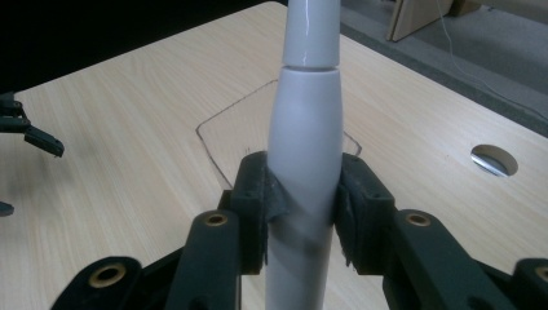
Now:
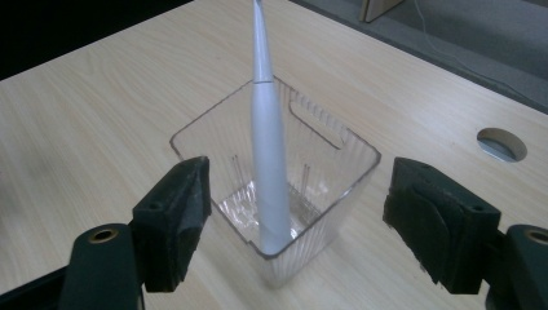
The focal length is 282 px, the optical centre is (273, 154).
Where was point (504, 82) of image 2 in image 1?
[533, 107]
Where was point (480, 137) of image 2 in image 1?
[477, 153]
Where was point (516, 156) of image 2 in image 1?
[508, 172]
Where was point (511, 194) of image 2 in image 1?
[496, 205]
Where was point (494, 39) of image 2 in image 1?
[525, 64]
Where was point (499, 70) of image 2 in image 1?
[528, 95]
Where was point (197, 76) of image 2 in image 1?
[223, 82]
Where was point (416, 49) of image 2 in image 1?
[442, 70]
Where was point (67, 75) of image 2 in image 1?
[115, 75]
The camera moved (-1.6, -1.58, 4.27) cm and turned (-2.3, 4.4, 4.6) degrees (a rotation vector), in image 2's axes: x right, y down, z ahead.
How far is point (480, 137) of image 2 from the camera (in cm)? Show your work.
Match in image 1: (477, 153)
Lens distortion: small
Corrected for the turn = (477, 153) rotated by (2.3, -4.4, -4.6) degrees = (445, 127)
Shift in x = 445 - 480 = -35 px
Pixels from centre = 445 - 273 = 172 px
Depth = (focal length * move right - pixels from centre * move ahead) / shift = (282 * (-1.6) - 172 * 4.27) / (-35) = (-451.2 - 734.44) / (-35) = -1185.64 / (-35) = 33.9 cm
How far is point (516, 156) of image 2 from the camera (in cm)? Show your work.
Match in image 1: (508, 172)
Lens distortion: small
Corrected for the turn = (508, 172) rotated by (2.3, -4.4, -4.6) degrees = (474, 143)
Shift in x = 474 - 516 = -42 px
Pixels from centre = 474 - 273 = 201 px
Depth = (focal length * move right - pixels from centre * move ahead) / shift = (282 * (-1.6) - 201 * 4.27) / (-42) = (-451.2 - 858.27) / (-42) = -1309.47 / (-42) = 31.2 cm
